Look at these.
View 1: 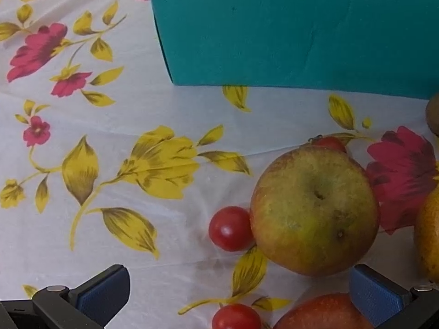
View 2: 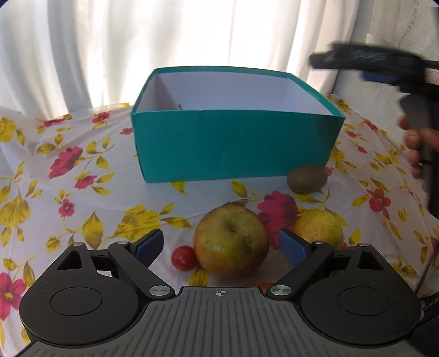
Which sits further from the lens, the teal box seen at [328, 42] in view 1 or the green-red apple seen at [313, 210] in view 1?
the teal box

